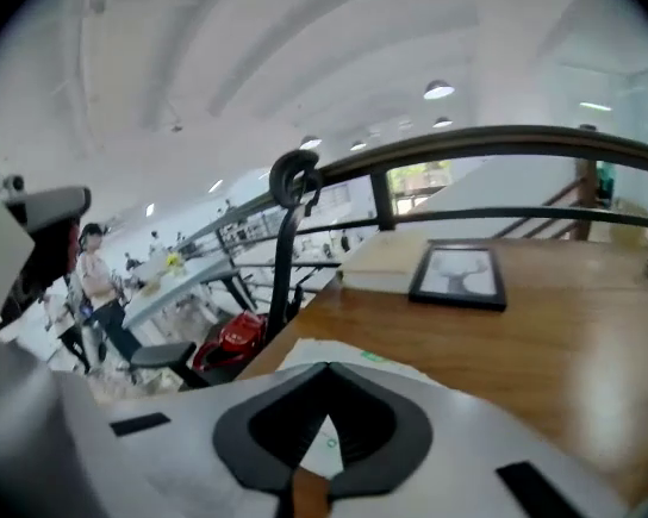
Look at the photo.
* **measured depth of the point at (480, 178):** 132 centimeters
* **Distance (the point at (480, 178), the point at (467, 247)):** 169 centimeters
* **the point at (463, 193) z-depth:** 145 centimeters
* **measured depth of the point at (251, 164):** 432 centimeters
